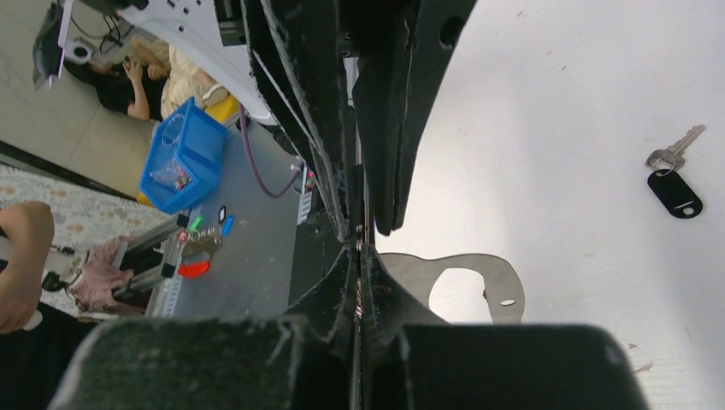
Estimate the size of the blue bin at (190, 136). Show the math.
Actual size ≈ 24.4 cm
Edges: (147, 197), (219, 124)
Size in the image = √((219 − 147)² + (197 − 124)²) = 103 px
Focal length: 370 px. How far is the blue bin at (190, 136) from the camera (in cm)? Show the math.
Distance = focal length × actual size ÷ size in the image = 370 × 24.4 ÷ 103 = 87.7 cm
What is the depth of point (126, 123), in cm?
265.2
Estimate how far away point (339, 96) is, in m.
0.114
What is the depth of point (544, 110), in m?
0.420
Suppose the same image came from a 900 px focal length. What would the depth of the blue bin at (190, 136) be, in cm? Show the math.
Distance = focal length × actual size ÷ size in the image = 900 × 24.4 ÷ 103 = 213.2 cm
